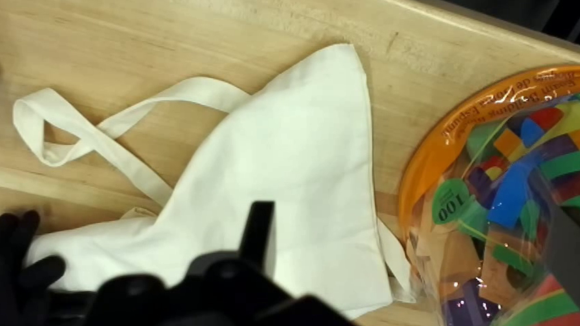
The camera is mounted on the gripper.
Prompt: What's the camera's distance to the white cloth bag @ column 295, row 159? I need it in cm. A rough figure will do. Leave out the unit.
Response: 43

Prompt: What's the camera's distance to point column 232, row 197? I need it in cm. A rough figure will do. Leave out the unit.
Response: 44

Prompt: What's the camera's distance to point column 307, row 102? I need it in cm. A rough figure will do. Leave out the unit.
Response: 40

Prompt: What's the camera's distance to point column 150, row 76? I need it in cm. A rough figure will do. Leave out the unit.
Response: 43

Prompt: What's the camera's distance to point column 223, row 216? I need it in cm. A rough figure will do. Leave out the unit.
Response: 44

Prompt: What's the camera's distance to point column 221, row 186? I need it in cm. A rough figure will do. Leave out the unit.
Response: 43

